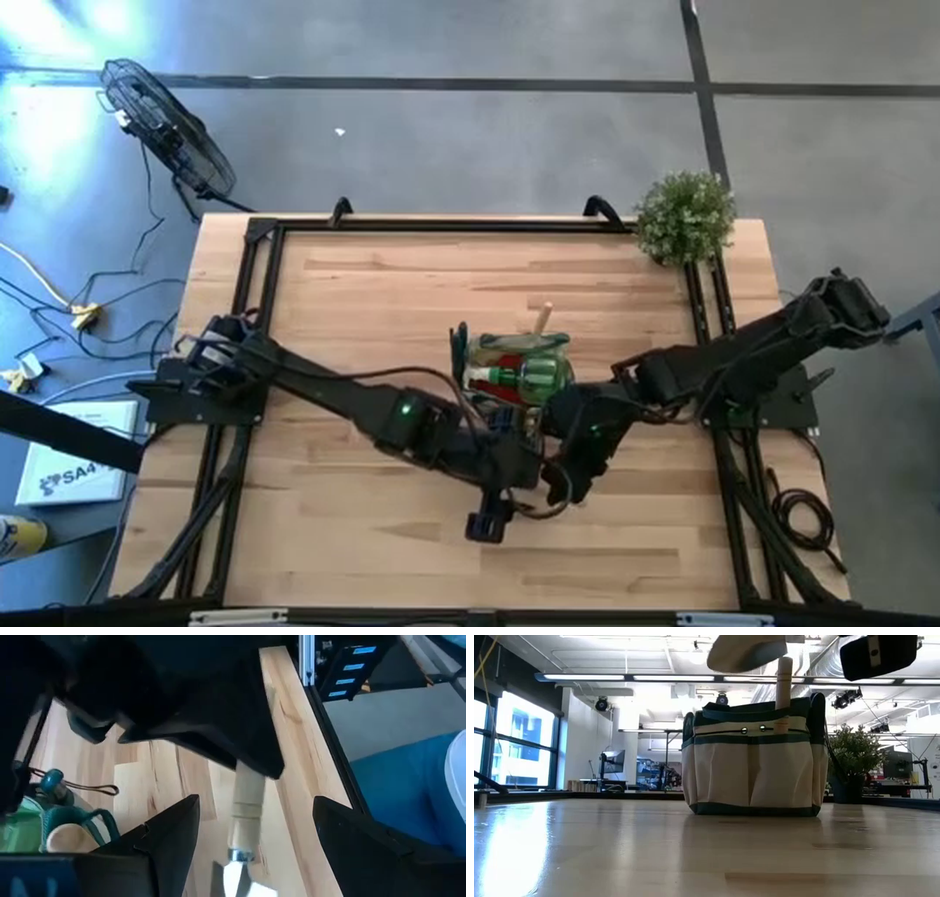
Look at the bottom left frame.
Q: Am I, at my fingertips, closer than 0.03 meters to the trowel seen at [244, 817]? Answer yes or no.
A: Yes
